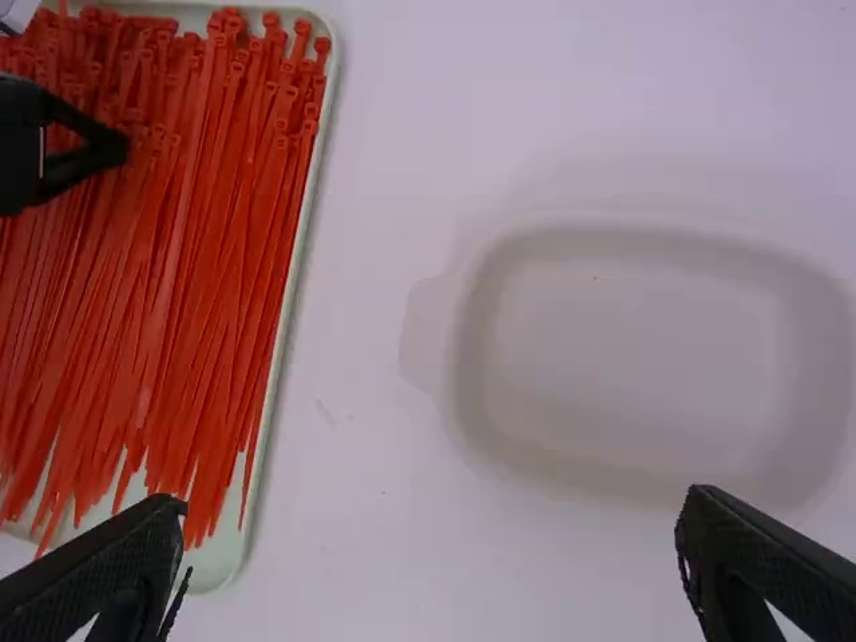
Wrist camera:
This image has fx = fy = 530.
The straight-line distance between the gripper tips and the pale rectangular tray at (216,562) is 29.4 cm.
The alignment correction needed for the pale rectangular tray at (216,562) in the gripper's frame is 13.7 cm left and 20.5 cm down.
